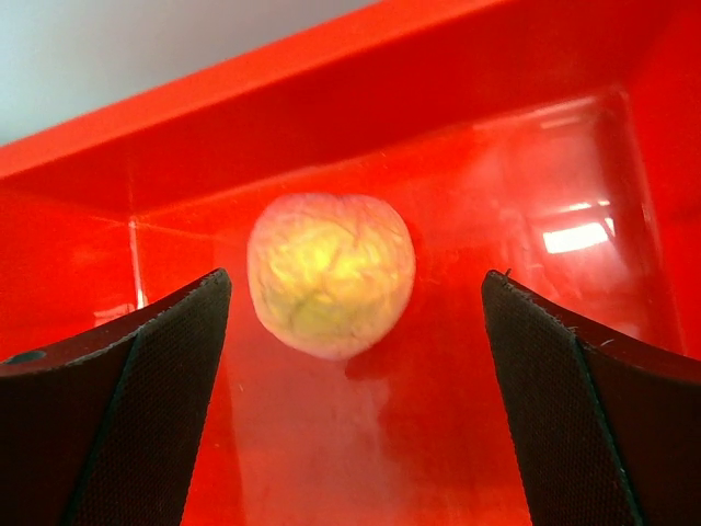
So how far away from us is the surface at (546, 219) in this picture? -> Somewhere near 17.5 cm.
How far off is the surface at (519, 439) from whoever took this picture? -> The surface at (519, 439) sits about 11.9 cm away.
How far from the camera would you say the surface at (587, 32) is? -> It's roughly 13.2 cm from the lens.
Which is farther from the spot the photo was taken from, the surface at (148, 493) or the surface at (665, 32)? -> Probably the surface at (665, 32).
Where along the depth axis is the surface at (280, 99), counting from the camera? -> About 14.6 cm.
